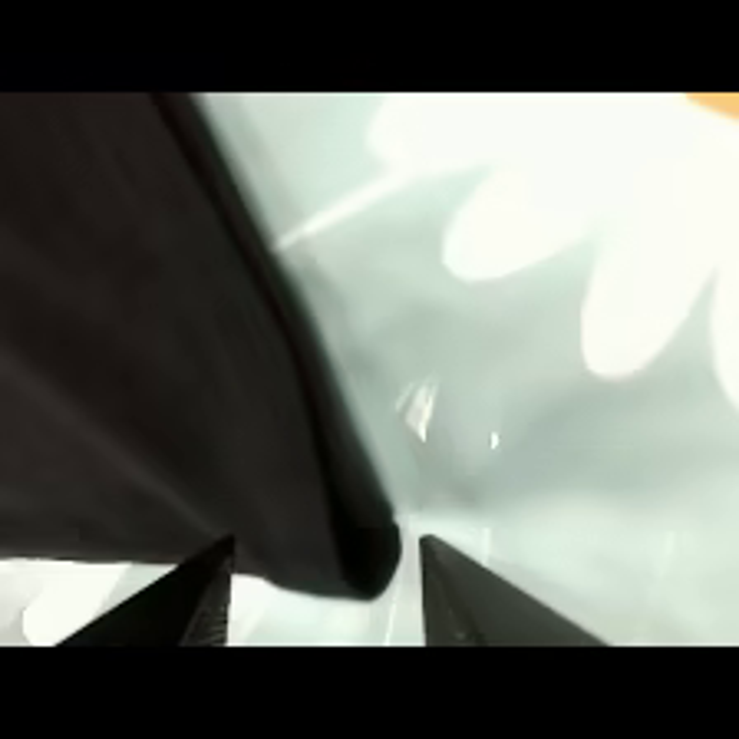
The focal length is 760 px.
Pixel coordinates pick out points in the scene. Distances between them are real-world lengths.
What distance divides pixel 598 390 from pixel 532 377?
0.01m

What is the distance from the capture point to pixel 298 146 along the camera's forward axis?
0.454 ft

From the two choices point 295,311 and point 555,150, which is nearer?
point 555,150

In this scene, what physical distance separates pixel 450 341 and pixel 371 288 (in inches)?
0.75

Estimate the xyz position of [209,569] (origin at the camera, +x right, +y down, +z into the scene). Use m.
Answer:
(-0.025, 0.035, 0.169)

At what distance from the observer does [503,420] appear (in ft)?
0.52

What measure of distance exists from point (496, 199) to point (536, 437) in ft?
0.17

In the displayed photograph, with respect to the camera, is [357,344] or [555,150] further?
[357,344]

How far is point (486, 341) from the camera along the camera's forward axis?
0.484ft

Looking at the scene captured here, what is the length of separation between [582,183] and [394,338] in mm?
51

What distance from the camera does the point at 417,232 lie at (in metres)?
0.14

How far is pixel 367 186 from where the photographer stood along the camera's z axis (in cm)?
13.7

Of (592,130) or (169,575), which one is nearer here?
(592,130)

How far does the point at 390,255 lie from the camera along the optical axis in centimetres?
14.5

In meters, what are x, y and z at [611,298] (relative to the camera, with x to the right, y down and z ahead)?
(0.050, -0.019, 0.130)

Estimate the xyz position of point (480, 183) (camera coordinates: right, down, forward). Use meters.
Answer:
(0.027, -0.038, 0.127)

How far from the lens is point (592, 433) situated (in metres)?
0.15

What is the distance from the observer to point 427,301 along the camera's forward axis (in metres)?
0.15

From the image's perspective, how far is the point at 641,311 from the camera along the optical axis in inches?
5.08

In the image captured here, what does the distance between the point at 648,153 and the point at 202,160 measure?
8.2 centimetres

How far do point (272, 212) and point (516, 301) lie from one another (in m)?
0.05
